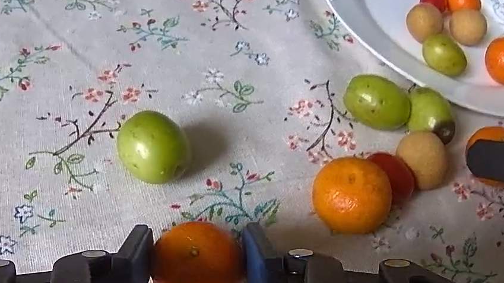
Q: Does a push to the right in the image carry the red tomato located at (395, 174) toward or away from the green fruit located at (152, 147)?
A: Away from
Q: Of the right or left border of the picture, which does the brown longan sit nearer to?
A: Right
Q: Scrolling through this picture from its lower end, which of the red tomato located at (395, 174) or the orange mandarin located at (197, 273) do you come across first?
A: The orange mandarin
Q: Would a block dropped immediately to the image-left of the orange mandarin located at (197, 273) crowd the space between the orange mandarin located at (197, 273) and the red tomato located at (395, 174)?
A: No
Q: Tap the orange mandarin located at (197, 273) on its side nearest the brown longan. Does it scoot left or right as the camera sees it?
A: Left
Q: Reading the picture downward from its upper edge, which comes last, the red tomato located at (395, 174) or the orange mandarin located at (197, 273)?
A: The orange mandarin
